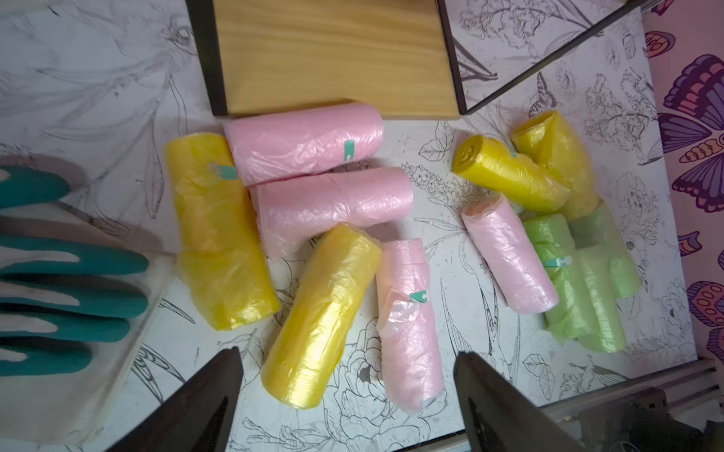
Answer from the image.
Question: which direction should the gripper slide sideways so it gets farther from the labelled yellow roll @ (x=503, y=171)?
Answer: left

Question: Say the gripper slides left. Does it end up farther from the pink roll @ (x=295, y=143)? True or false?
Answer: false

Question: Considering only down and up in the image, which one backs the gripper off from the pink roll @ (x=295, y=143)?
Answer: down

